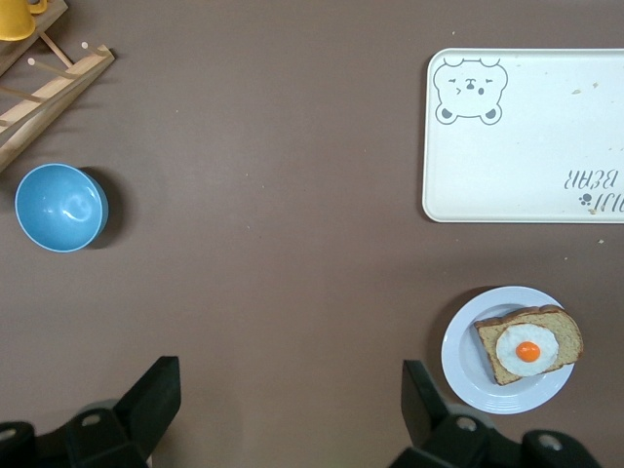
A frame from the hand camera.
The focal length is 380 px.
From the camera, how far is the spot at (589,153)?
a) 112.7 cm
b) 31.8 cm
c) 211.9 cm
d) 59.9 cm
d

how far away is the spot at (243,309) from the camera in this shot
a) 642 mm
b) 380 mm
a

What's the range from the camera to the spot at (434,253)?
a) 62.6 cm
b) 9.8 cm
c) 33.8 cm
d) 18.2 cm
a

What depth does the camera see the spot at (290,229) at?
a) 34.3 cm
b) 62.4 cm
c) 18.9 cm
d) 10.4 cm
b

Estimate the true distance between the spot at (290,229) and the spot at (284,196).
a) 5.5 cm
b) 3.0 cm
a

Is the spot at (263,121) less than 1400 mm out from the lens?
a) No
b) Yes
b

